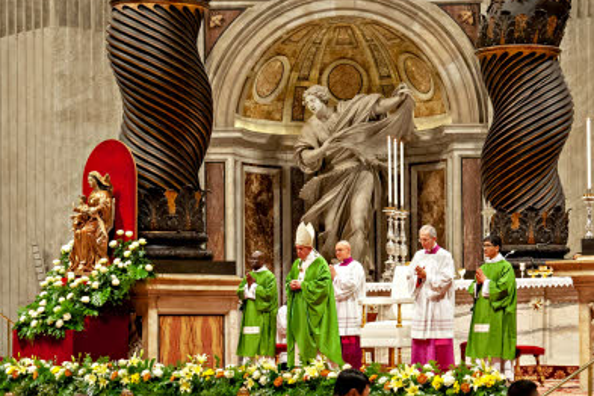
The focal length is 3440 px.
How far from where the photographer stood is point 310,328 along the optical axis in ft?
96.0

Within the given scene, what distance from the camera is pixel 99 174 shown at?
28528mm

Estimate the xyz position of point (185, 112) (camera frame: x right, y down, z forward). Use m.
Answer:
(-0.91, -0.70, 28.05)

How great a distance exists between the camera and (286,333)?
103ft

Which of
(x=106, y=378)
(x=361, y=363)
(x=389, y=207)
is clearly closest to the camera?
(x=106, y=378)

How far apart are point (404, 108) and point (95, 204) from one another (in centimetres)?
1688

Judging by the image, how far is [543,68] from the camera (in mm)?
34112

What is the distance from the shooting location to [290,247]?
46.4 m

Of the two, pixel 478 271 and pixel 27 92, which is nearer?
pixel 478 271

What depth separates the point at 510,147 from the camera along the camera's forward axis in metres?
34.1

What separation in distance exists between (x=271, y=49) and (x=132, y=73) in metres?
18.0

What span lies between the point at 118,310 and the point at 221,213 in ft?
56.4

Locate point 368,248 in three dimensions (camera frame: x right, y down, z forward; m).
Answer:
(0.94, 0.67, 45.30)

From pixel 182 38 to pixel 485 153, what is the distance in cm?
722

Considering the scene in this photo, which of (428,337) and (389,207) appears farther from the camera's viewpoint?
(389,207)

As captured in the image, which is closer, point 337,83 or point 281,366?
point 281,366

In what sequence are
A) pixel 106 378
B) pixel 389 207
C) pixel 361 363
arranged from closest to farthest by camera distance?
1. pixel 106 378
2. pixel 361 363
3. pixel 389 207

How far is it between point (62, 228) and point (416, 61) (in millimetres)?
5236

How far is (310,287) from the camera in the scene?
28827 mm

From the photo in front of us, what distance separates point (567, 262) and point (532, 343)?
9.27 m

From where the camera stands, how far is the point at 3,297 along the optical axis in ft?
151

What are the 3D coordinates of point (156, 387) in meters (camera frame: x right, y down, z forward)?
(-1.01, 1.36, 24.56)

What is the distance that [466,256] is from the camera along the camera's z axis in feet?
145
